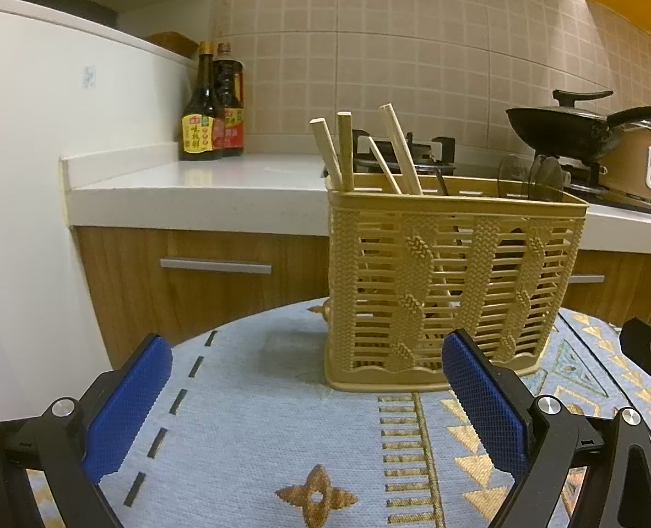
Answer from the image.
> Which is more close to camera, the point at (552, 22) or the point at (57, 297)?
the point at (57, 297)
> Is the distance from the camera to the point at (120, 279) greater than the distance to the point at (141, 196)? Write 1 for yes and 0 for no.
1
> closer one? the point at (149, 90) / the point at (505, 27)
the point at (149, 90)
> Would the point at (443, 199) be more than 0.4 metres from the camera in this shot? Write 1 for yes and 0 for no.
0
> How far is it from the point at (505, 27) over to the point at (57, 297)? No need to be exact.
approx. 1.24 metres
